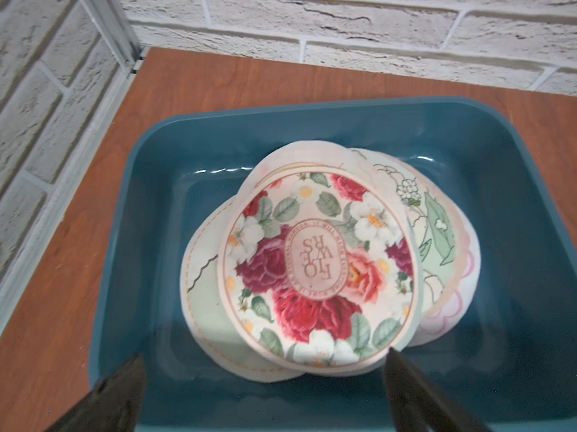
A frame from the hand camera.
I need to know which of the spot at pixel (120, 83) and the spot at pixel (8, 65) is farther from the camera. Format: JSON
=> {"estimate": "spot at pixel (120, 83)"}
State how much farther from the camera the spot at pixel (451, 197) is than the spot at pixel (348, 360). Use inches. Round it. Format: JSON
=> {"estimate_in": 4}
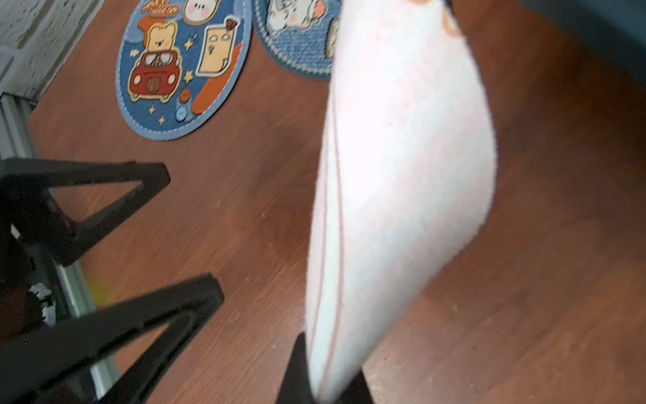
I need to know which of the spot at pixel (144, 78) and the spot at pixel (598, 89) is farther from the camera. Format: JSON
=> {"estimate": "spot at pixel (144, 78)"}
